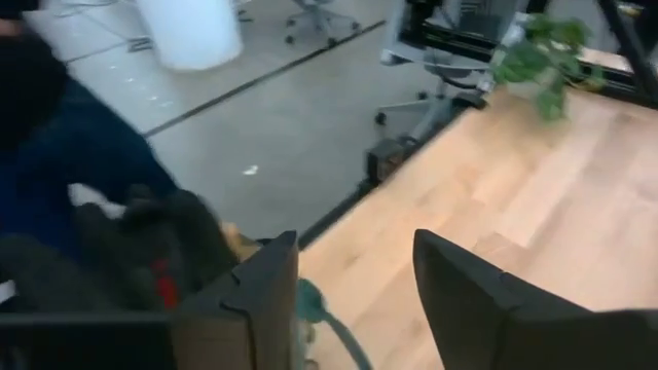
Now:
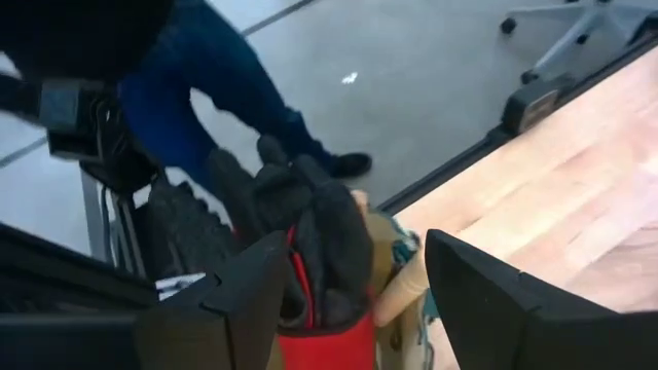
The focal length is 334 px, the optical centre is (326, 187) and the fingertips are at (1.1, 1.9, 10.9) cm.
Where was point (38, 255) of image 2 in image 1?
out of view
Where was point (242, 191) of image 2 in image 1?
[108, 233]
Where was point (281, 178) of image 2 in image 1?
[143, 207]
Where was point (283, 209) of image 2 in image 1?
[150, 243]
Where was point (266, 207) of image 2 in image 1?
[134, 243]
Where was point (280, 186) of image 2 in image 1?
[145, 222]
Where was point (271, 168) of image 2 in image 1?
[139, 201]
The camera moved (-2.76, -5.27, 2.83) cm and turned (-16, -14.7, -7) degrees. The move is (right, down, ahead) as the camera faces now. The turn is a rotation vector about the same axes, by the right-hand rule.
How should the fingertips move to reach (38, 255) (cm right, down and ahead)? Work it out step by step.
Same point in image 1: out of view, so can't triangulate
Estimated depth ~ 17.0 cm
Right of the camera = (x - centre x) * depth / focal length = (38 - 326) * 17.0 / 334 = -14.7 cm
Down from the camera = (y - centre y) * depth / focal length = (255 - 187) * 17.0 / 334 = 3.5 cm
From the fingertips = (right, down, depth) - fingertips = (-14.7, 3.5, 17.0) - (1.1, 1.9, 10.9) = (-15.8, 1.6, 6.1) cm
Between the fingers? no
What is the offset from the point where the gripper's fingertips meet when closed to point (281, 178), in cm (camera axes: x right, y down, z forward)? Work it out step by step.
Same point in image 1: (143, 207)
Lens distortion: small
Corrected for the turn = (143, 207) rotated by (16, 14.7, 7) degrees = (244, 99)
Parallax in y = 99 - 178 = -79 px
Pixels from centre = 99 - 187 = -88 px
Depth = (focal length * move down - pixels from centre * move ahead) / parallax = (334 * (-5.27) - (-88) * 2.83) / (-79) = (-1760.18 - (-249.04)) / (-79) = -1511.14 / (-79) = 19.1 cm
Right of the camera = (x - centre x) * depth / focal length = (281 - 326) * 19.1 / 334 = -2.6 cm
Down from the camera = (y - centre y) * depth / focal length = (178 - 187) * 19.1 / 334 = -0.5 cm
From the fingertips = (right, down, depth) - fingertips = (-2.6, -0.5, 19.1) - (1.1, 1.9, 10.9) = (-3.7, -2.4, 8.2) cm
Between the fingers? no
